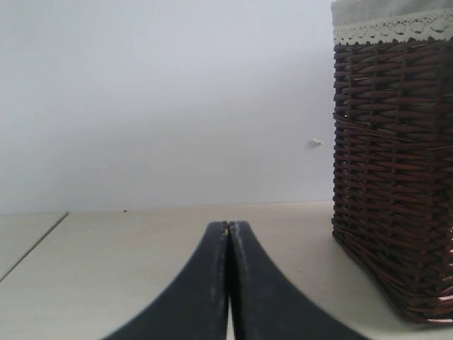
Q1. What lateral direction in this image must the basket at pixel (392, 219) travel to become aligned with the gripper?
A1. left

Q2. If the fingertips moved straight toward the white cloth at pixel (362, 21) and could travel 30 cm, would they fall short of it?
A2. yes

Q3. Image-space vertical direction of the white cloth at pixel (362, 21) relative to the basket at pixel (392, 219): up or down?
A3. up

